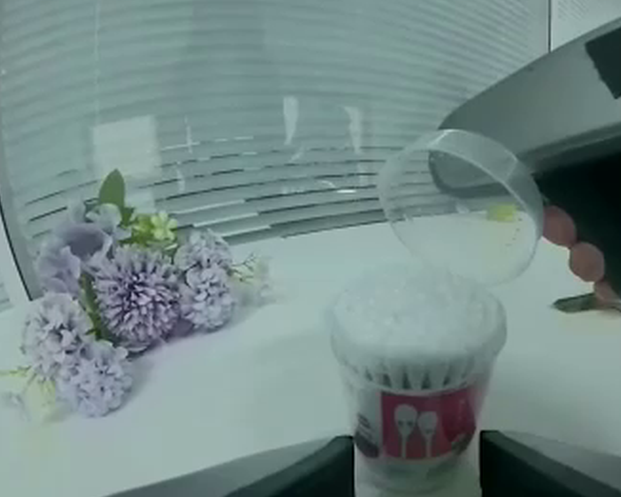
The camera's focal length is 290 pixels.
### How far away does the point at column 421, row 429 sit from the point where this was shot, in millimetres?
67 mm from the camera.

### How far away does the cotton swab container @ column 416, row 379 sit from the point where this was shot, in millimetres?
63 mm from the camera.

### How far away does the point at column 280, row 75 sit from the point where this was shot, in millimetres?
411 mm from the camera.

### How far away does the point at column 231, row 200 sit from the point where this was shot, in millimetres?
438 mm from the camera.

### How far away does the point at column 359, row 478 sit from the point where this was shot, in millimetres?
94 mm from the camera.

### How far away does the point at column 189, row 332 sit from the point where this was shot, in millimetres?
221 mm from the camera.

